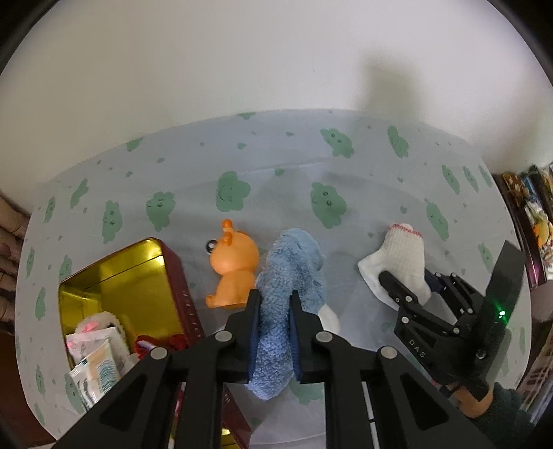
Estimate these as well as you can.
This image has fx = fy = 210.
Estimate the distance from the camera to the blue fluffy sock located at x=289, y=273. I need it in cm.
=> 12.6 centimeters
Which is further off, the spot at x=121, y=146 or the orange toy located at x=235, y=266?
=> the spot at x=121, y=146
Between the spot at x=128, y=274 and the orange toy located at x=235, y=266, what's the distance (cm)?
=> 15.2 centimeters
